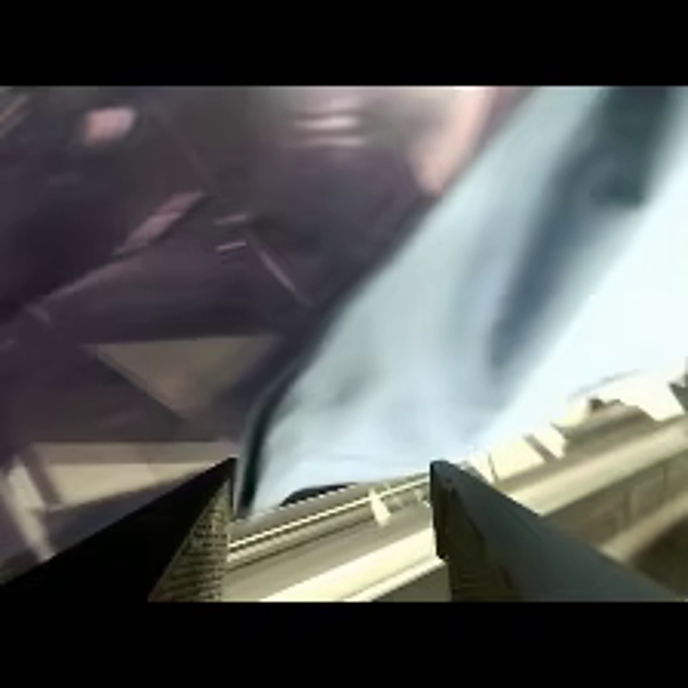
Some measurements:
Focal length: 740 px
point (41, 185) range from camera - 12.5 centimeters
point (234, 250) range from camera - 15.3 centimeters
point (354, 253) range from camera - 17.4 centimeters
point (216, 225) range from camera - 14.8 centimeters
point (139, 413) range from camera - 16.7 centimeters
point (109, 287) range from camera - 14.3 centimeters
